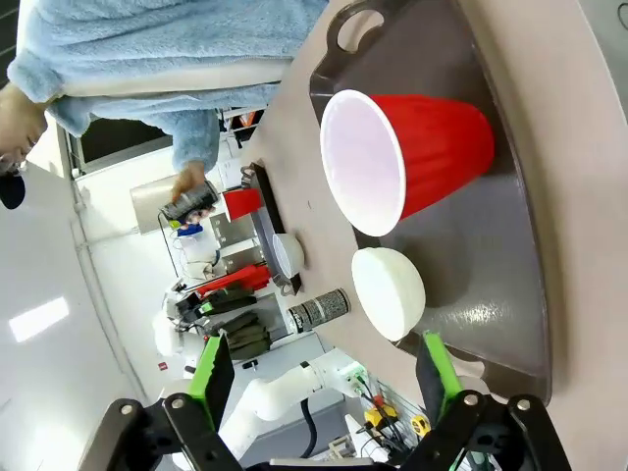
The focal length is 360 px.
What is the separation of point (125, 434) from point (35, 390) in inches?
129.19

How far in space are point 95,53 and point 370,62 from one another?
436 mm

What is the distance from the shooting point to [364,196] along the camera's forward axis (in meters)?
0.255

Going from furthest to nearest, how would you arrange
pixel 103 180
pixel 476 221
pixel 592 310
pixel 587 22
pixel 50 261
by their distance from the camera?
pixel 103 180 > pixel 50 261 > pixel 476 221 > pixel 592 310 > pixel 587 22

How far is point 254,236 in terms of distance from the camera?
452.1cm

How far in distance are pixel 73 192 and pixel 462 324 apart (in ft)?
16.024

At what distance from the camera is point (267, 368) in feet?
15.569

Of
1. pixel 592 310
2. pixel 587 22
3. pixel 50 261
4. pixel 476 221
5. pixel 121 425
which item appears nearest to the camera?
pixel 121 425

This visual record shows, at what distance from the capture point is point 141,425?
84 mm

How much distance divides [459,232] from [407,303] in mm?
91

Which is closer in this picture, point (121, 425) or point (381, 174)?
point (121, 425)

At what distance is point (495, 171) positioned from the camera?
249 millimetres

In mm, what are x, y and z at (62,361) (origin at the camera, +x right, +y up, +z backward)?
(-2468, -1138, -2665)

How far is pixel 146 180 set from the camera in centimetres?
417.7

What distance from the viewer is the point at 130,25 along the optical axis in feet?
1.353

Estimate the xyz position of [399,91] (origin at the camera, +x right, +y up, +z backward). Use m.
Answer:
(0.080, 0.149, -0.324)

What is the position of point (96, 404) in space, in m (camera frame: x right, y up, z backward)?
(-2.325, -1.689, -2.948)

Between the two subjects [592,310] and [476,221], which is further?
[476,221]

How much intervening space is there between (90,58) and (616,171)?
66.9 cm

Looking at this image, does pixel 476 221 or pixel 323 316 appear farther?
pixel 323 316

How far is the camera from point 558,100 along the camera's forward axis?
0.580 feet

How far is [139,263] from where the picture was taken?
4.129 meters

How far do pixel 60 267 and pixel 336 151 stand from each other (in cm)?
406.1
